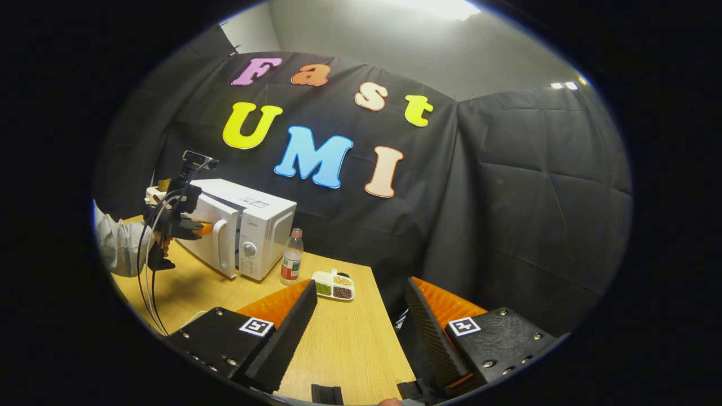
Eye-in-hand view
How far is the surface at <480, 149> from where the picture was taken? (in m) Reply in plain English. Looks like 0.611 m.
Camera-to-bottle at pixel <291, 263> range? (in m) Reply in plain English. It's 0.505 m away.
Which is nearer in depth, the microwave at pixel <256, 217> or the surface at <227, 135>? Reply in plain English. That would be the microwave at pixel <256, 217>.
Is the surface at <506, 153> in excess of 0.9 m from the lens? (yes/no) No.
